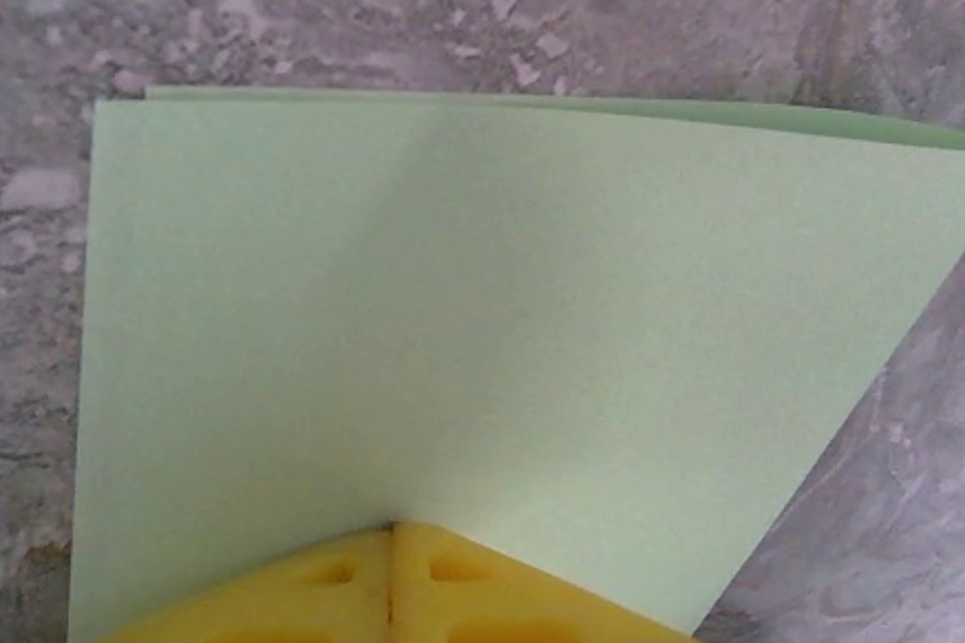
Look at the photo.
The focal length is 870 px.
1. How far to the side of the end effector does the paper near (568,332) lie? Roughly is fine.
Best guess: 2 cm to the right.
2. depth from camera for the paper near (568,332)
Roughly is fine.
8 cm, roughly.
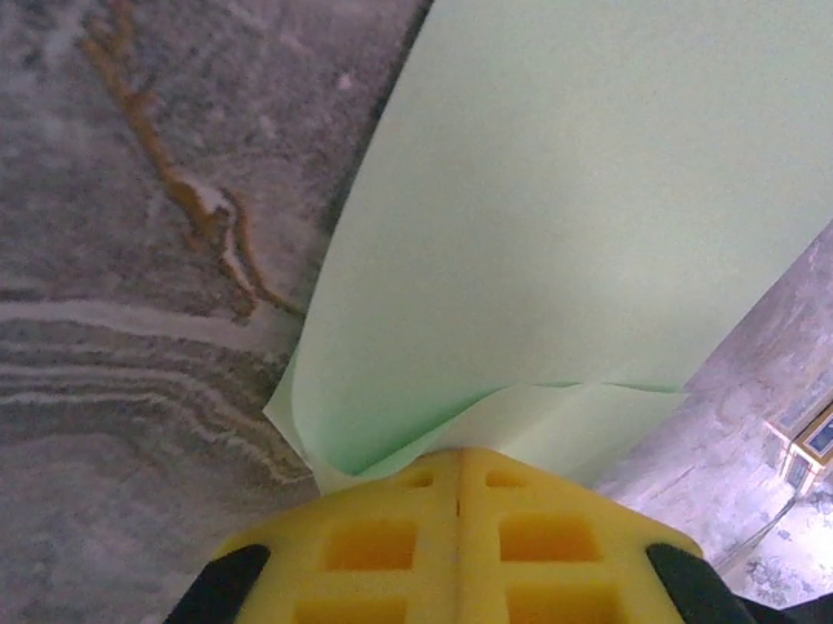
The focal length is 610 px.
3. How far to the side of the end effector does the pale green sheet near (657,79) lie? Roughly is fine.
Best guess: 2 cm to the right.
4. depth from camera for the pale green sheet near (657,79)
Roughly is fine.
7 cm, roughly.
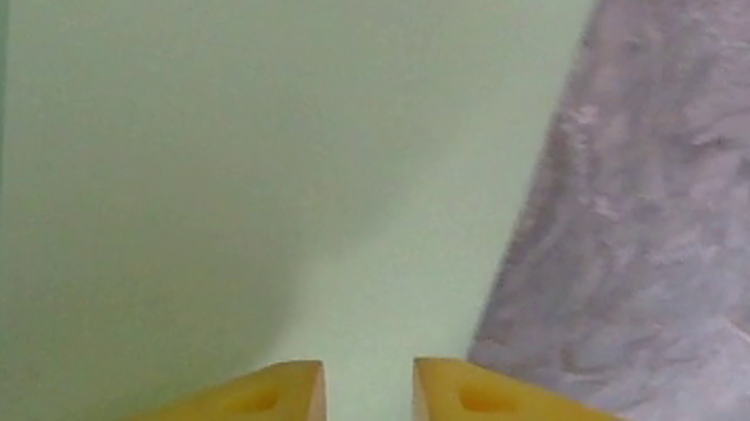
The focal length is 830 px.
5. depth from camera for the paper near (262,225)
Roughly is fine.
11 cm, roughly.
